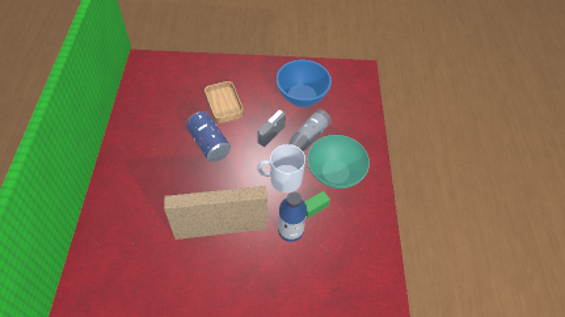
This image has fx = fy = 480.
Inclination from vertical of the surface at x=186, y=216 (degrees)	0
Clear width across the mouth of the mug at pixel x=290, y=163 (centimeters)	7.8
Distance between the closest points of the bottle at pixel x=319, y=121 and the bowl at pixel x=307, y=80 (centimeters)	2.0
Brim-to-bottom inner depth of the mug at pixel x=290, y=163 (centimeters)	8.4
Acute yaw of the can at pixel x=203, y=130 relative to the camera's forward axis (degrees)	35
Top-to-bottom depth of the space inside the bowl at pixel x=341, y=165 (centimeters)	5.4
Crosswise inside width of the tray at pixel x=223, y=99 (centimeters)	7.5
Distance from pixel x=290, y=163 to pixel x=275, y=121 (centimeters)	11.4
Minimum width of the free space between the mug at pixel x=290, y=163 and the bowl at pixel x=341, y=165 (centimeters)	1.0
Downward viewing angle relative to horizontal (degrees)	56
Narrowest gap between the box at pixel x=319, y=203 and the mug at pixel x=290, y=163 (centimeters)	4.9
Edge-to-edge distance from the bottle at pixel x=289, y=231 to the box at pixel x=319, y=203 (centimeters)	1.8
